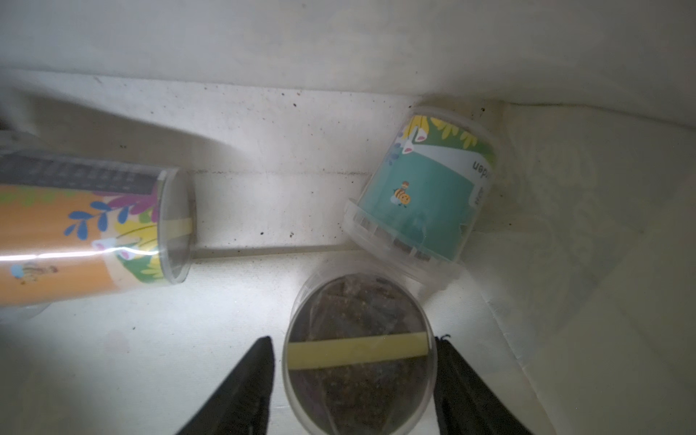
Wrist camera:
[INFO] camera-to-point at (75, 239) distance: 0.086 m.
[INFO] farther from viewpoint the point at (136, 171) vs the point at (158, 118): The point at (158, 118).
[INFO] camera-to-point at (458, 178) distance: 0.113 m.
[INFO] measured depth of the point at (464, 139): 0.112 m.
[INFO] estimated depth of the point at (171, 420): 0.131 m.
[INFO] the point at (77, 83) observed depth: 0.116 m.
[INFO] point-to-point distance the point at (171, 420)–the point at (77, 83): 0.166 m.
